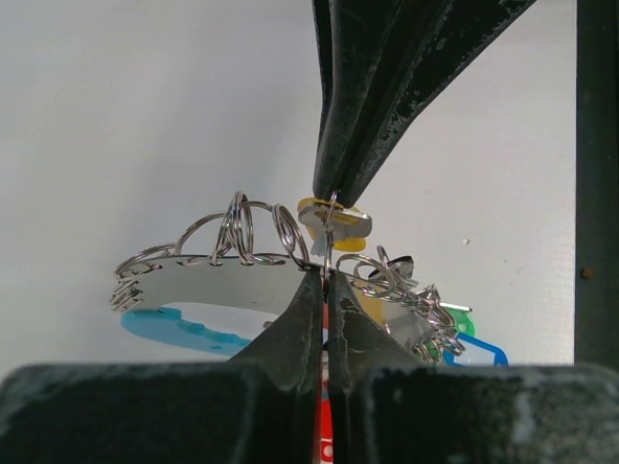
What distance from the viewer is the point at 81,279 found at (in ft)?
1.172

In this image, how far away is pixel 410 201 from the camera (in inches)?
12.82

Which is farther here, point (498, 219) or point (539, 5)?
point (539, 5)

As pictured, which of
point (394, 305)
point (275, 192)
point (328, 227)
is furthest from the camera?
point (275, 192)

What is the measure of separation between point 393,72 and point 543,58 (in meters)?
0.320

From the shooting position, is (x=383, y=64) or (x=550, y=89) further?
(x=550, y=89)

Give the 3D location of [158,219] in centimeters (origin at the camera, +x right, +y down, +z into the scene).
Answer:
(-11.9, -0.9, 36.4)

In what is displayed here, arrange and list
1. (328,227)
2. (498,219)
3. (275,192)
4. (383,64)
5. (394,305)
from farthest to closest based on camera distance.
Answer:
(275,192), (498,219), (394,305), (328,227), (383,64)

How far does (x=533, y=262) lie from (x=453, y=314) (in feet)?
0.211

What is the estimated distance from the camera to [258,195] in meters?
0.352

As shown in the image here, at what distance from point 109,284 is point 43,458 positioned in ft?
1.140

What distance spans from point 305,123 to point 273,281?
24.1 centimetres

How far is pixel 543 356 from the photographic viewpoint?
0.268m

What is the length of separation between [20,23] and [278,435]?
59.5 cm

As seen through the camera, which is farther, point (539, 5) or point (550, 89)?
point (539, 5)

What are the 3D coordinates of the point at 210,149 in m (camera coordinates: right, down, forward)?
(-0.082, -0.068, 0.380)

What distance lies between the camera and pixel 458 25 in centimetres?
8.7

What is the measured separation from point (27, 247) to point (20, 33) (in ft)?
0.848

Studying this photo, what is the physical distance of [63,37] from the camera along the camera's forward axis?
47.4cm

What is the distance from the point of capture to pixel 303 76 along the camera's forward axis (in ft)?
1.279

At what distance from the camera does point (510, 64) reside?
1.157 feet

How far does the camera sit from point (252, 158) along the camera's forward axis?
36.8 cm

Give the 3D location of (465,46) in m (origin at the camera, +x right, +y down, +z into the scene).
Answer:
(0.032, -0.038, 0.090)
